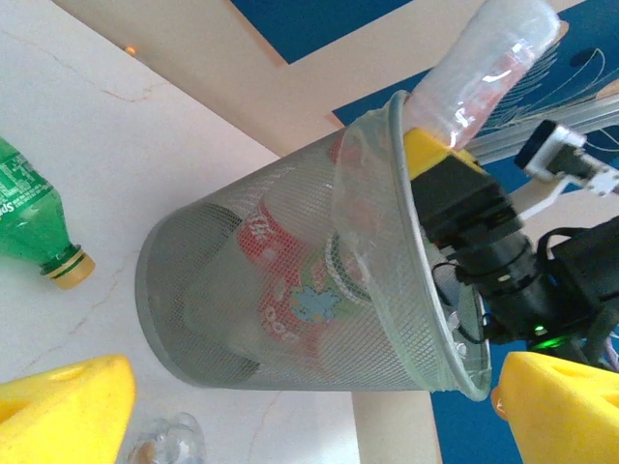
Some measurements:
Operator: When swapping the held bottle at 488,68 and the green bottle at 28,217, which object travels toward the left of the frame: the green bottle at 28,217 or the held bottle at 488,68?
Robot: the held bottle
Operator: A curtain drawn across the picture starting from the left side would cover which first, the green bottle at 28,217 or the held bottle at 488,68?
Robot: the green bottle
